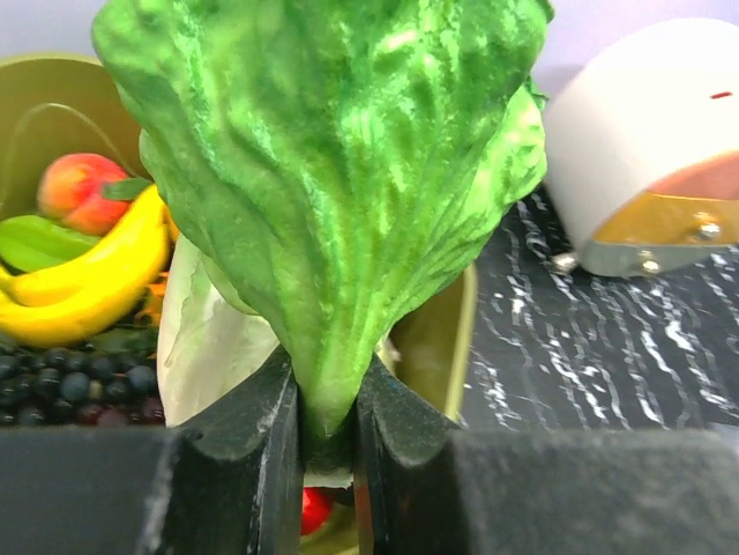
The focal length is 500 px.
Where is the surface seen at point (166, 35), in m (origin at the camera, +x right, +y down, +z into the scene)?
(-0.033, -0.040, 0.079)

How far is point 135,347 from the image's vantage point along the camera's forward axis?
348 millimetres

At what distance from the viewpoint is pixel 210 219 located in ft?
0.299

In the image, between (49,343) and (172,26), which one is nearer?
(172,26)

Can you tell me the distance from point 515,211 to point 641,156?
0.196 m

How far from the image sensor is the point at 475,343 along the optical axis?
0.547 metres

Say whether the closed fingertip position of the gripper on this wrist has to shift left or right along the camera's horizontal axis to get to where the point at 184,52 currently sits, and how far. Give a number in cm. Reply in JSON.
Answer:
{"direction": "left", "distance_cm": 1.7}

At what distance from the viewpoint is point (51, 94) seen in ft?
1.176

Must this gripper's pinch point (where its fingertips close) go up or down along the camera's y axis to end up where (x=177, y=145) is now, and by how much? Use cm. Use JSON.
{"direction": "up", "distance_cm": 4.4}

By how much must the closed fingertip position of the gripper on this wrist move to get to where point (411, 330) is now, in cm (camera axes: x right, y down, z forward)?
(4.7, 2.3, 26.7)

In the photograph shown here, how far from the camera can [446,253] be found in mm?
104

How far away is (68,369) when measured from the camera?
1.019ft

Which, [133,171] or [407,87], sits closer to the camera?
[407,87]

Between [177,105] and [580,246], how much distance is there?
0.560m

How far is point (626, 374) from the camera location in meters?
0.596

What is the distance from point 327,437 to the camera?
0.108 metres

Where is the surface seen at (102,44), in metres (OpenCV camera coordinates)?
(-0.046, -0.040, 0.083)

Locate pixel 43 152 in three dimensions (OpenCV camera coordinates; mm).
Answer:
(-266, -102, 386)

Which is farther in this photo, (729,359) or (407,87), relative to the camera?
(729,359)

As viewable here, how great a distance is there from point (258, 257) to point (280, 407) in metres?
0.027

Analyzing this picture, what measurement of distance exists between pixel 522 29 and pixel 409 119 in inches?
0.92

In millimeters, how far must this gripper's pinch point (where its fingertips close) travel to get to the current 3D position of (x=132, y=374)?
229

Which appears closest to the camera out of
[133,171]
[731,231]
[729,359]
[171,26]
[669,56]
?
[171,26]

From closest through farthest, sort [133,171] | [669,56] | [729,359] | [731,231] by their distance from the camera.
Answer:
1. [133,171]
2. [669,56]
3. [731,231]
4. [729,359]

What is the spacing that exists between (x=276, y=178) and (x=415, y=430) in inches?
1.82

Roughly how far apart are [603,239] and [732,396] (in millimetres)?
283

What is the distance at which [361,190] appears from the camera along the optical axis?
0.083 metres
